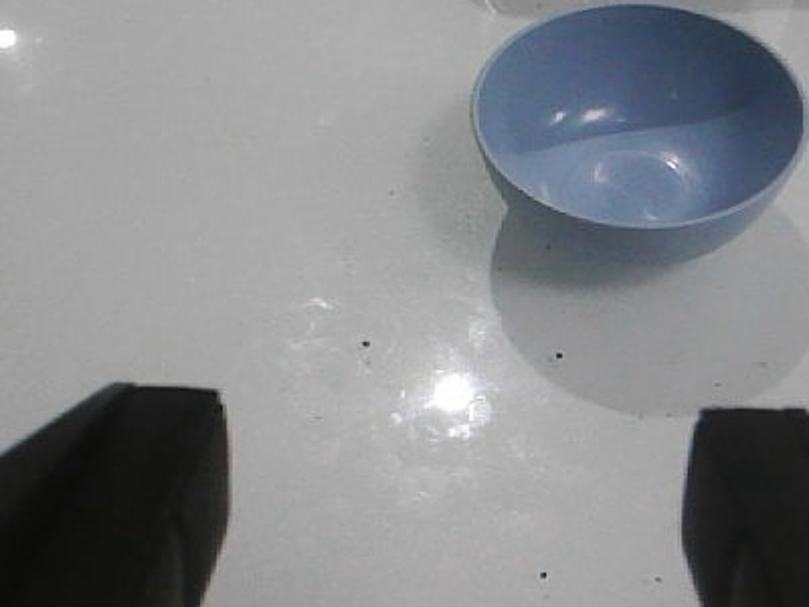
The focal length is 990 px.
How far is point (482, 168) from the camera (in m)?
0.461
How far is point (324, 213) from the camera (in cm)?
44.7
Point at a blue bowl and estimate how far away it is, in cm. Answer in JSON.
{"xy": [642, 128], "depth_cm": 46.1}
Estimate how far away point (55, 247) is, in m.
0.442
